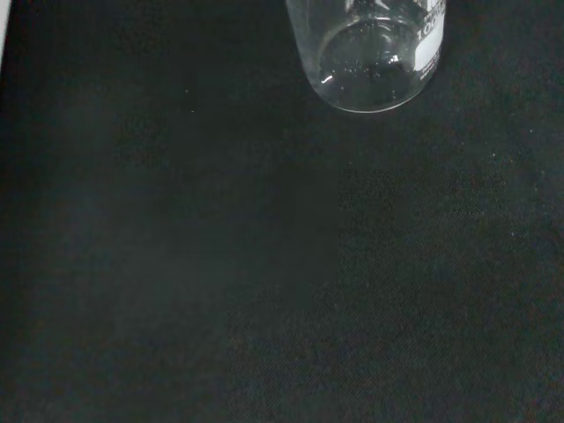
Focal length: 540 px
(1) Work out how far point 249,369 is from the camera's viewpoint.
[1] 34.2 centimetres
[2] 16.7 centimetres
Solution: 2
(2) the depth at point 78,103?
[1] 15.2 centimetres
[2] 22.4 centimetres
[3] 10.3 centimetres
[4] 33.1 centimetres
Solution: 2
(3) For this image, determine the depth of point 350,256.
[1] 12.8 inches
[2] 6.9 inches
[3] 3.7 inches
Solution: 2
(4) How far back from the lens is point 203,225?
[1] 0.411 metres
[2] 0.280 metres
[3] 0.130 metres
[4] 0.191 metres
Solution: 4
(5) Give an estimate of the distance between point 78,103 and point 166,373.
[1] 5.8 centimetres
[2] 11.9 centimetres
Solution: 2
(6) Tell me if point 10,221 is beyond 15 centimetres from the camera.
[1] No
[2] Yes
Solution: 2
